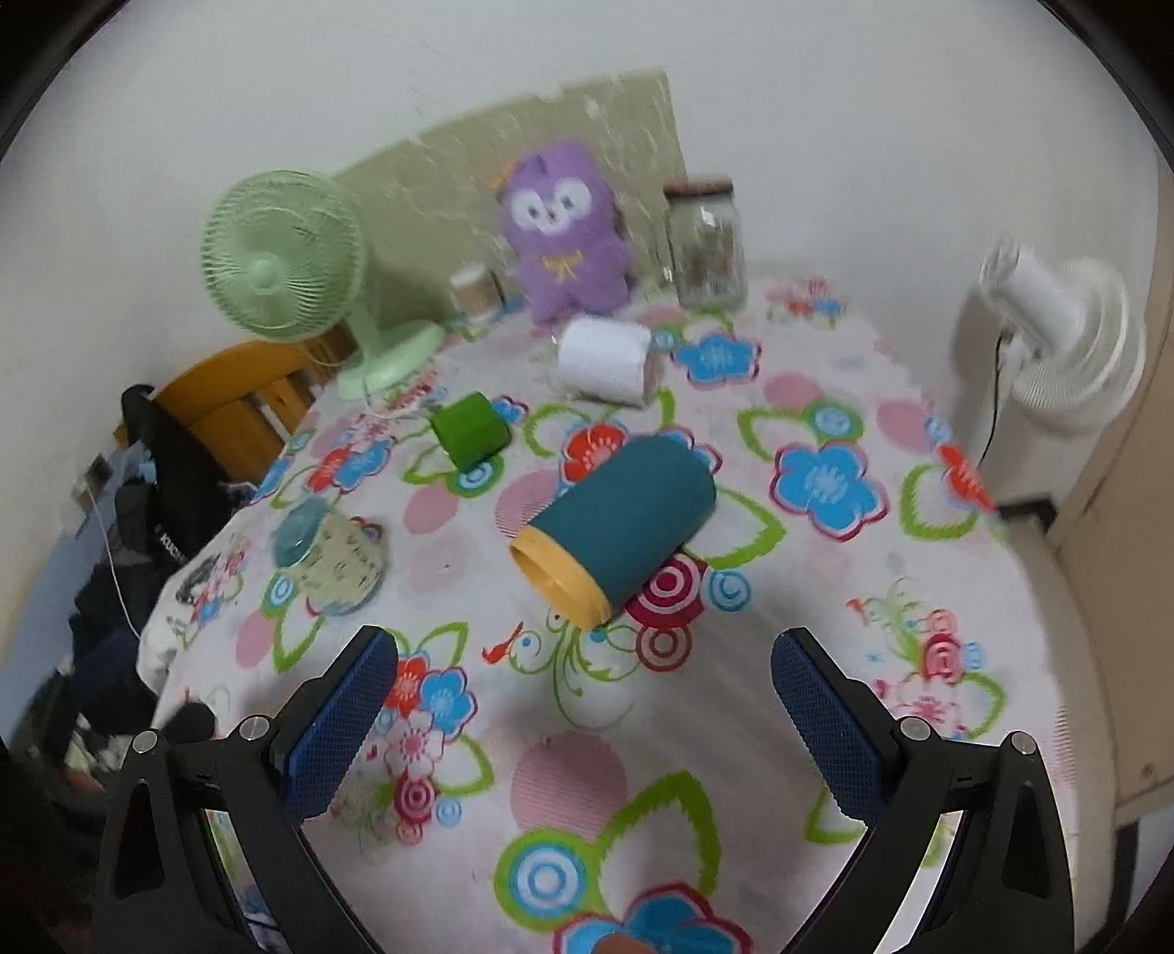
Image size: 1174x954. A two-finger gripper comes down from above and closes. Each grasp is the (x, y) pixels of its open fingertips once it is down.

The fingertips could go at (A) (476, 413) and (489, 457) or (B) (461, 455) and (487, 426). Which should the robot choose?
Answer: A

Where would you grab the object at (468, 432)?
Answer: [[440, 473], [506, 410]]

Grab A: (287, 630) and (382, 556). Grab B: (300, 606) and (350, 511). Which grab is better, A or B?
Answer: B

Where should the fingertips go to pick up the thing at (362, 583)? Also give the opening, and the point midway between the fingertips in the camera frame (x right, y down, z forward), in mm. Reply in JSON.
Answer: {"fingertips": [[288, 597], [362, 512]], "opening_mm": 84, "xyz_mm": [-183, 37, 281]}

